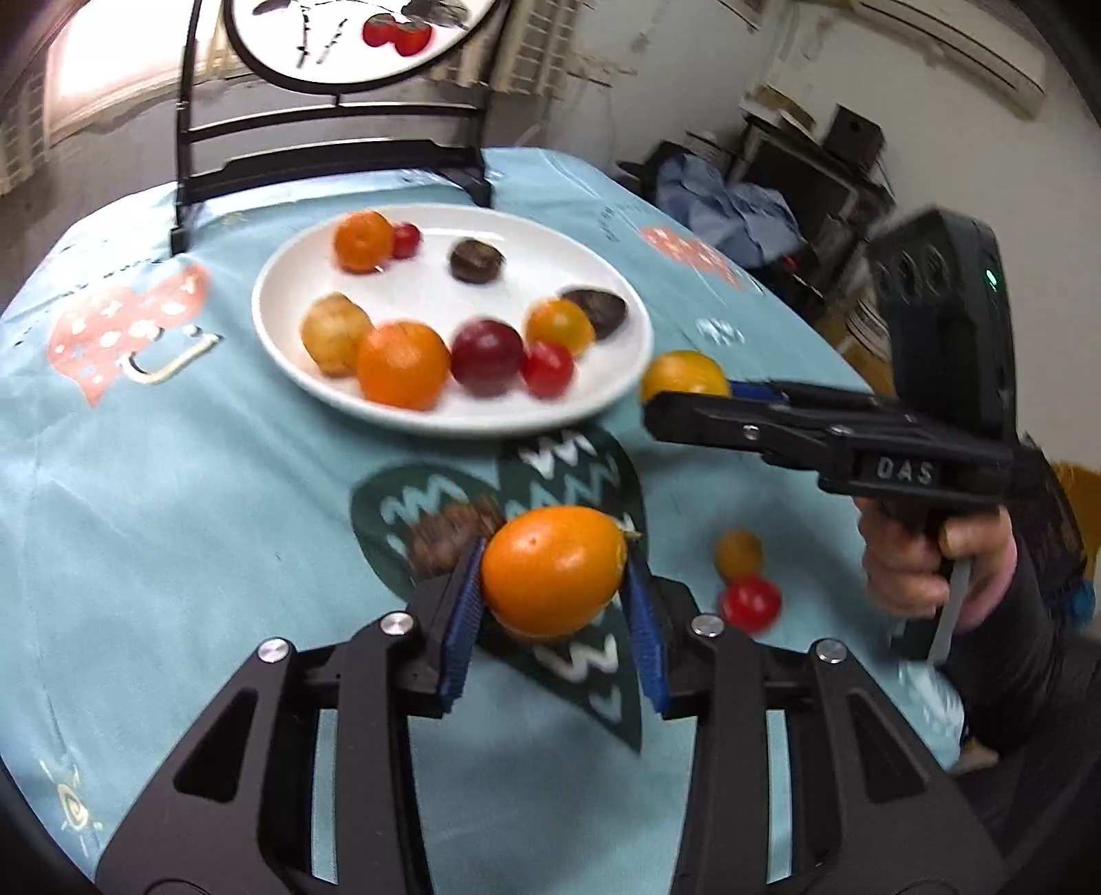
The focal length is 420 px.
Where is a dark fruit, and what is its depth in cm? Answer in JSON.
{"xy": [487, 349], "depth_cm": 20.2}
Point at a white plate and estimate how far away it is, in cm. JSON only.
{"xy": [544, 262], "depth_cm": 33.1}
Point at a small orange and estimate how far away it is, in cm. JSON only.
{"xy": [365, 234], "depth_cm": 24.9}
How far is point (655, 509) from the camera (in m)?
0.21
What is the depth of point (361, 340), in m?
0.19
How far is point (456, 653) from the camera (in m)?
0.08
